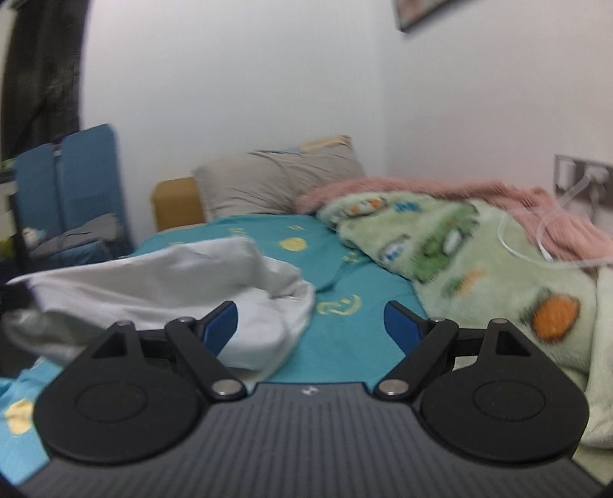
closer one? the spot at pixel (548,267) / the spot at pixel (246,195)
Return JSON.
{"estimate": "spot at pixel (548,267)"}
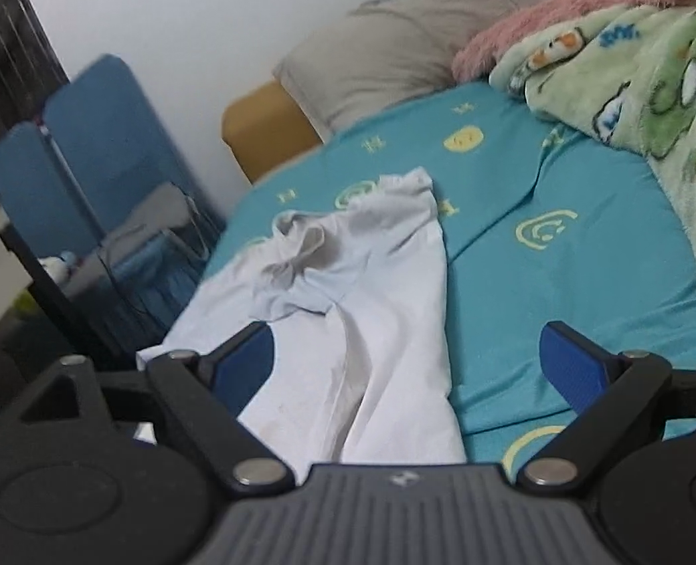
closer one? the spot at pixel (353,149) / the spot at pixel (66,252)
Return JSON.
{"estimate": "spot at pixel (353,149)"}
